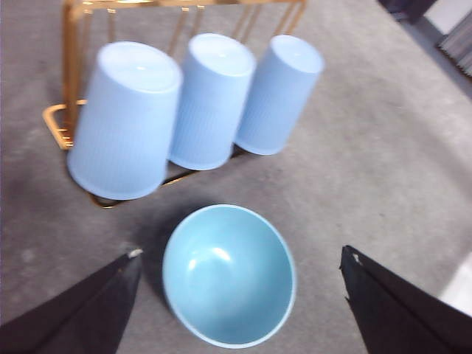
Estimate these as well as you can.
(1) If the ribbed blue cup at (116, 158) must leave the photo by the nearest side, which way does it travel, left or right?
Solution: Left.
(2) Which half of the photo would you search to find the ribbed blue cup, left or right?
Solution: Left.
